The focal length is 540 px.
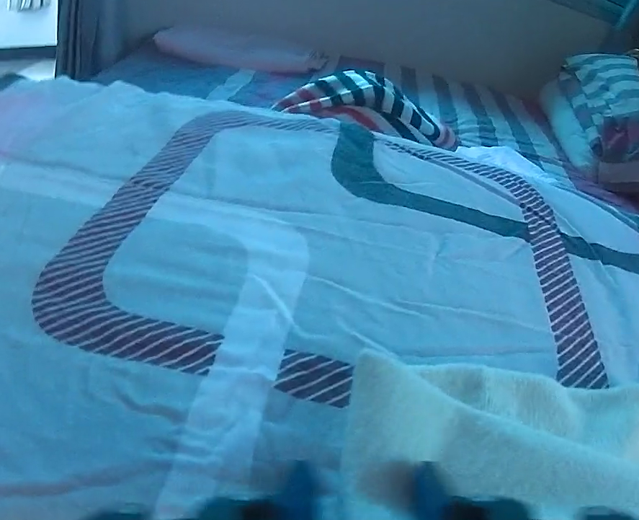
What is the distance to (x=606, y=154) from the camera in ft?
3.78

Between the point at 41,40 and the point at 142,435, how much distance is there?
3640mm

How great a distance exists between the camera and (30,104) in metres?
0.36

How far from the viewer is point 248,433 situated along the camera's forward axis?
6.39 inches

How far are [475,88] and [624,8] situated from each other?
65.4 centimetres

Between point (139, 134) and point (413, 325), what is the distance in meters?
0.22

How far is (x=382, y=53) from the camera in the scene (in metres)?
1.69

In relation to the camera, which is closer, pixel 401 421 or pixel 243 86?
pixel 401 421

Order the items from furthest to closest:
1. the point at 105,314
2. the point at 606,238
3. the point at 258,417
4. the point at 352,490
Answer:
the point at 606,238 → the point at 105,314 → the point at 258,417 → the point at 352,490

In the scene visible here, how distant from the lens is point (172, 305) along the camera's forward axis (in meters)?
0.21

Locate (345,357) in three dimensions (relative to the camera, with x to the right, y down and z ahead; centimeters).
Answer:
(1.0, 3.6, 19.8)

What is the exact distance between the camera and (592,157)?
1180 millimetres

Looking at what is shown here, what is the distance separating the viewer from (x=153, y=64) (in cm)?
139.1

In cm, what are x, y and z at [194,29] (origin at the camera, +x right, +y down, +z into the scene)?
(-40.6, -74.5, 158.3)

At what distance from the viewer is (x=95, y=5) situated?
1.57 metres

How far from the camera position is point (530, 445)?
0.494 ft

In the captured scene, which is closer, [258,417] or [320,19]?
[258,417]

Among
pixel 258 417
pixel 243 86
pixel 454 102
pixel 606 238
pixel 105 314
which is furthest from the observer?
pixel 454 102

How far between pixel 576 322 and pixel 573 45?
1.70 meters

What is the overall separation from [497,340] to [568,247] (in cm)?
11.7

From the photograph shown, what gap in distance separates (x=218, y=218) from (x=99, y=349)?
0.331ft

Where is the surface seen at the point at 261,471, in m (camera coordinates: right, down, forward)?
(-0.018, 0.062, 0.151)

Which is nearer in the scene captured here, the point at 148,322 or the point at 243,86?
the point at 148,322
